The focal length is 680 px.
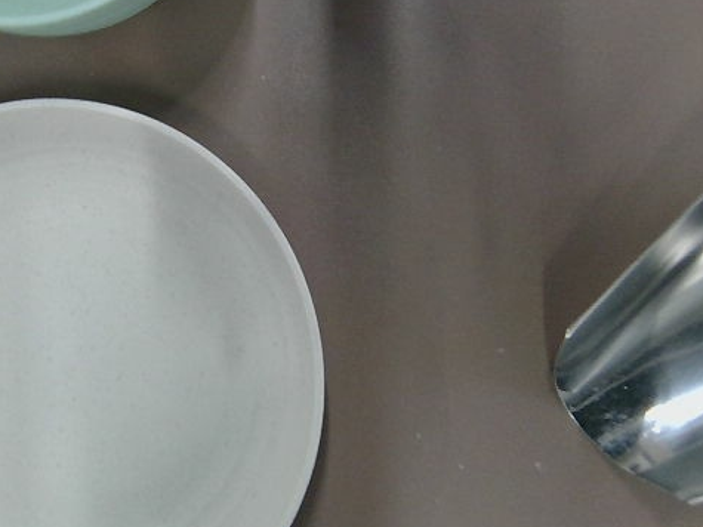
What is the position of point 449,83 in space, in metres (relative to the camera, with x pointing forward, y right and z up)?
(0.258, 0.037, 0.068)

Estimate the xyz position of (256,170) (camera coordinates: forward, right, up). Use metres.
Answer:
(0.260, -0.036, 0.036)

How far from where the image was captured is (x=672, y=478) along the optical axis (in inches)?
9.55

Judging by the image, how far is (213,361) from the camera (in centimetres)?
25.7

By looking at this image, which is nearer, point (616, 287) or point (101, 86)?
point (616, 287)

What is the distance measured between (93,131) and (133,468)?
0.419 ft

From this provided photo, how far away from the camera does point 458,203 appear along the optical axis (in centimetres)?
25.7

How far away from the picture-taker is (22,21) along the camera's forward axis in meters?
0.211

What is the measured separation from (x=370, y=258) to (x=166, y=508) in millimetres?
121

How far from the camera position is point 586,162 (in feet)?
0.839

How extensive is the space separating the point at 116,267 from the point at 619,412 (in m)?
0.190

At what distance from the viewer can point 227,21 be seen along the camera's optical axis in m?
0.261

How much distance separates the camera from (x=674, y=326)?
0.237m

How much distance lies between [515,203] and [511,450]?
90 mm

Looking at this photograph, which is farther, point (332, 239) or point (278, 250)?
point (332, 239)

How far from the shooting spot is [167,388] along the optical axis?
25.8 cm

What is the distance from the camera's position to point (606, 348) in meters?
0.242

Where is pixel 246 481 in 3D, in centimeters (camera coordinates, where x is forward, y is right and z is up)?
(25.3, -3.9, -8.0)

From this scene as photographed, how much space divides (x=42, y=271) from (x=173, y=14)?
11.3 centimetres

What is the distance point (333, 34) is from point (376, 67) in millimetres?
21
